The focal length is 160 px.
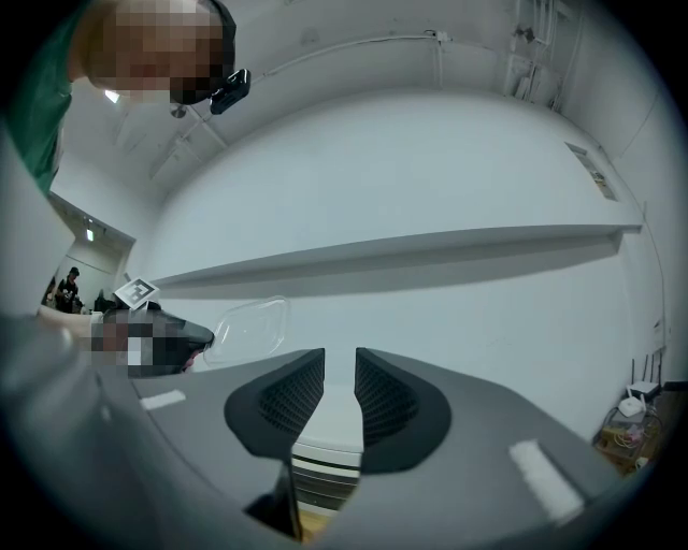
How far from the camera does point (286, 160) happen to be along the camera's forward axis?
828 mm

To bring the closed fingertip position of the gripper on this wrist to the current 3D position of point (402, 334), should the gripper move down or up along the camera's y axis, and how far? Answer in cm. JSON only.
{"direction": "down", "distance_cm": 20.9}

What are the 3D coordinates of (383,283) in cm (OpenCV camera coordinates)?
(17.9, 5.1, 72.1)

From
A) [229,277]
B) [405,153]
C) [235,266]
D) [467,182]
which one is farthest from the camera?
[229,277]

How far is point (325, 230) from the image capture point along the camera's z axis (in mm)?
655

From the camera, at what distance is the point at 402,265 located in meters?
0.72

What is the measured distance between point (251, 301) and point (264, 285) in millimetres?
136

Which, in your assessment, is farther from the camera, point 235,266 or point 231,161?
point 231,161

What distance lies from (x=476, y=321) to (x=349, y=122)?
129.8 centimetres

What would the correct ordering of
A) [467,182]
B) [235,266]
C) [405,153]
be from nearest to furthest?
[467,182] < [405,153] < [235,266]

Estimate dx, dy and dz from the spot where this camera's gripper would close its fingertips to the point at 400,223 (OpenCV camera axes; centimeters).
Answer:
(21.6, -22.9, 46.0)

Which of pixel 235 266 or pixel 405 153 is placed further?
pixel 235 266

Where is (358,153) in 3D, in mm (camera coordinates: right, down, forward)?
(75, -600, 712)

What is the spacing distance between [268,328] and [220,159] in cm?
159.5

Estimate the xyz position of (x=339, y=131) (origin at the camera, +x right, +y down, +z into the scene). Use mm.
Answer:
(-27, -849, 802)

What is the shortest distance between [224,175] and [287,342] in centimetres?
133.4

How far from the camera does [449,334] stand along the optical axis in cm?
57.7

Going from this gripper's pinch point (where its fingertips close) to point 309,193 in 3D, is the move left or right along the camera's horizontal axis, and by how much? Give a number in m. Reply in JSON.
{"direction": "left", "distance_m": 0.157}

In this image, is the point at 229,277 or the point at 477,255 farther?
the point at 229,277

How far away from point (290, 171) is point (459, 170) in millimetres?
837

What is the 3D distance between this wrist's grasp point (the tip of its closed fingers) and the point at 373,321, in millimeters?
609

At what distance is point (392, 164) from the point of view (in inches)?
25.19

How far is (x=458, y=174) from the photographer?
0.54m

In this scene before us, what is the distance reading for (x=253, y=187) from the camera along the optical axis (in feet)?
2.79

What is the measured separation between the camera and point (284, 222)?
28.55 inches

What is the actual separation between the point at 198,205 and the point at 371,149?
1407 millimetres

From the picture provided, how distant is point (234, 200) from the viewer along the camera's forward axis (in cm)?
87.7
